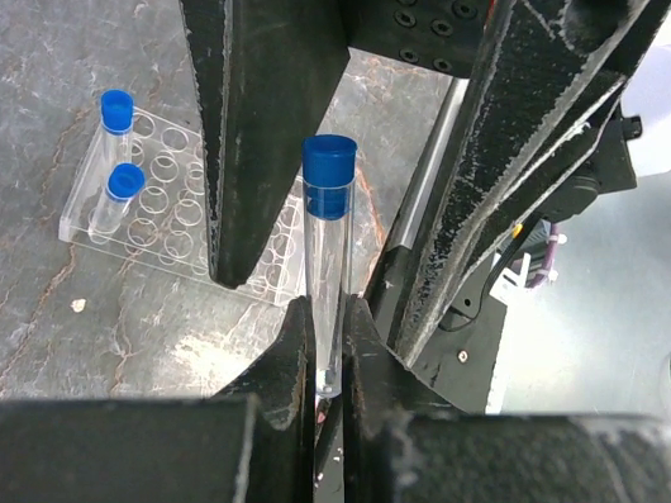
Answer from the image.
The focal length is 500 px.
### Is distance camera to point (61, 27) smaller than 0.2 meters?
no

### Is distance camera to point (194, 278) smaller than 0.1 meters?
no

### Is distance camera to point (196, 136) smaller than 0.18 meters?
no

### Is distance camera to point (175, 218) smaller than 0.2 meters?
no

